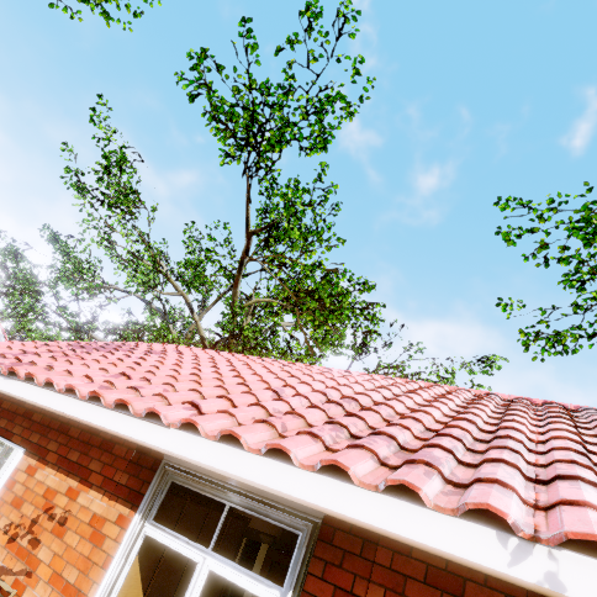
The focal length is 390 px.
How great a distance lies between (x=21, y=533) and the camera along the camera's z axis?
447 cm

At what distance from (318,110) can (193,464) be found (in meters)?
9.66

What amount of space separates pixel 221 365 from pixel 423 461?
526 cm

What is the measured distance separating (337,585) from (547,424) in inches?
145

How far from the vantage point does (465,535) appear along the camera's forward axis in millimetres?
2317

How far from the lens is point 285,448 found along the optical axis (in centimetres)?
303

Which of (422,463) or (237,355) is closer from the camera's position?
(422,463)

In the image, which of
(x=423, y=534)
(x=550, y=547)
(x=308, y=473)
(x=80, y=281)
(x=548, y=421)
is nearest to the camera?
(x=550, y=547)

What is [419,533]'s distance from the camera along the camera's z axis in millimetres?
2414

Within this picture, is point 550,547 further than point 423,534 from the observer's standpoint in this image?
No

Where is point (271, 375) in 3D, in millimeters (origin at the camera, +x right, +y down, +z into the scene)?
(-496, 1442, 7163)

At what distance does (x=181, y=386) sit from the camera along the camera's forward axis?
530 cm

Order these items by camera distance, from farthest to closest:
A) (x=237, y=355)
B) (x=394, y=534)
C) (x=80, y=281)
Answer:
(x=80, y=281) → (x=237, y=355) → (x=394, y=534)

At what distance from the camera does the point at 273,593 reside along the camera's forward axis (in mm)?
3112

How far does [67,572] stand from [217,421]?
7.75ft

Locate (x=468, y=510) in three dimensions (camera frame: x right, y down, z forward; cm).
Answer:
(111, 139, 253)

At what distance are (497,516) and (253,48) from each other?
10.2 meters

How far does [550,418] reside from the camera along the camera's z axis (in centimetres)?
537

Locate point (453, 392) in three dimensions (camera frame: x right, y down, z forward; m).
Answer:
(2.68, 1.66, 6.82)

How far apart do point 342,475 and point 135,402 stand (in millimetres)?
2398

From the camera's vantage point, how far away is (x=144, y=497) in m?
4.07

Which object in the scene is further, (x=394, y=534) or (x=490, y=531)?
(x=394, y=534)

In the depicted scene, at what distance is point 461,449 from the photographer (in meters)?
3.64
